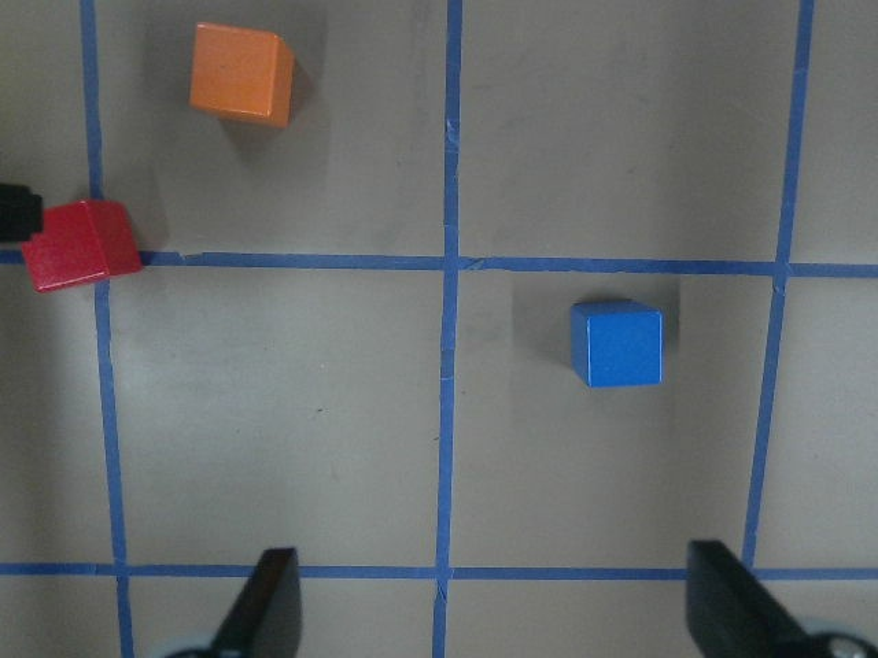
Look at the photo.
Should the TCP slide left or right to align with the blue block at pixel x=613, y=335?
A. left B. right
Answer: B. right
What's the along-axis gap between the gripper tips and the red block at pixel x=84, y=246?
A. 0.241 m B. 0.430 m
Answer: A. 0.241 m
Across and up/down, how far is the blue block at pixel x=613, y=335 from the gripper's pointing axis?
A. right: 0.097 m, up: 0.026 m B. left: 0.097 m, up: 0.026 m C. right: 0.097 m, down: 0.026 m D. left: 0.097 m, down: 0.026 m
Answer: A. right: 0.097 m, up: 0.026 m
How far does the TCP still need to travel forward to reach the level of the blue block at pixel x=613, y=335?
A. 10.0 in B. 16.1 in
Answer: A. 10.0 in
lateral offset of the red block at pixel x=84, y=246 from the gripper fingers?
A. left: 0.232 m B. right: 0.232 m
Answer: A. left: 0.232 m
